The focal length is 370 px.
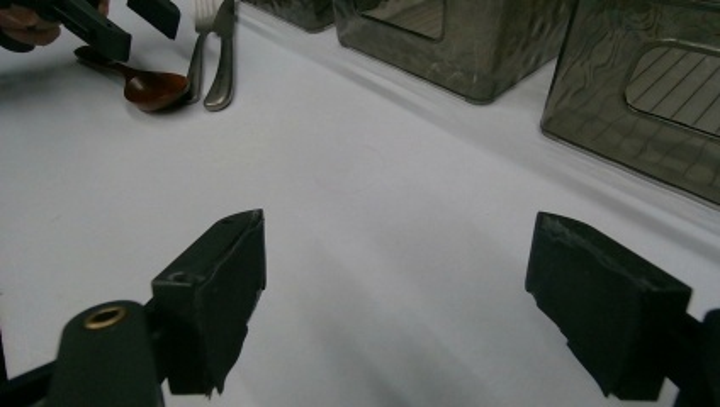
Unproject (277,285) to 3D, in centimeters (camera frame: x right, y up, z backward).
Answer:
(-3.5, -3.5, -15.7)

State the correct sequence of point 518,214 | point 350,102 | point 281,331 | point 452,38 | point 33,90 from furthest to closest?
1. point 33,90
2. point 350,102
3. point 452,38
4. point 518,214
5. point 281,331

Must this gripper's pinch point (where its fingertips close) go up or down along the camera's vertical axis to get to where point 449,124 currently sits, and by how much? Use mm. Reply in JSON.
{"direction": "up", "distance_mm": 53}

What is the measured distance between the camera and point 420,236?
0.542 ft

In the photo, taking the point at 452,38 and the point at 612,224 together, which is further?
the point at 452,38

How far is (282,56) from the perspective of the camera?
0.305 meters

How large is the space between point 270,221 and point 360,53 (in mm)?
175

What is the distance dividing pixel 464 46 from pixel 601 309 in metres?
0.181

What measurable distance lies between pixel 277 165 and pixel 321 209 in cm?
4.6

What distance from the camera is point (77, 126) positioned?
0.267 metres

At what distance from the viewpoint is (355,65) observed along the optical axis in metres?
0.281

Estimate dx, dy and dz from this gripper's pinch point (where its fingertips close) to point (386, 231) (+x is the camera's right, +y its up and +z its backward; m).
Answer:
(0.003, -0.006, -0.057)

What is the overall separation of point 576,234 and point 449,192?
0.102 meters

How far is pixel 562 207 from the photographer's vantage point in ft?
0.546

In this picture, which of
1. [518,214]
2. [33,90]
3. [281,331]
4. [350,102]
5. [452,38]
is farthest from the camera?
[33,90]

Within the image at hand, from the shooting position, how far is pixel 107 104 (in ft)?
0.932

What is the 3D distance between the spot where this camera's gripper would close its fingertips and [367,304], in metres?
0.048

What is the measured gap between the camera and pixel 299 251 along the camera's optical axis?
16.7 cm

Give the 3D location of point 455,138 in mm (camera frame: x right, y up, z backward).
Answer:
(55, 37, -209)

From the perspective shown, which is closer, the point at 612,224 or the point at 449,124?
the point at 612,224

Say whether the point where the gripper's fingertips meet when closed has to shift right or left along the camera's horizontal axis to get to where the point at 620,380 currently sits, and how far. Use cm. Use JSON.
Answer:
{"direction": "right", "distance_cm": 3.8}

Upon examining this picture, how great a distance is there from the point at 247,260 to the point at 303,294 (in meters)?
0.075

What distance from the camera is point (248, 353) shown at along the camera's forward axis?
138 millimetres

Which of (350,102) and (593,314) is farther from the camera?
(350,102)

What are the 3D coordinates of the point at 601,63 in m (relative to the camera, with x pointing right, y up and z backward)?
(0.109, 0.063, -0.164)

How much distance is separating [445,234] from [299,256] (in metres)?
0.066

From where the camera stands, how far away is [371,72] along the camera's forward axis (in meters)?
0.271
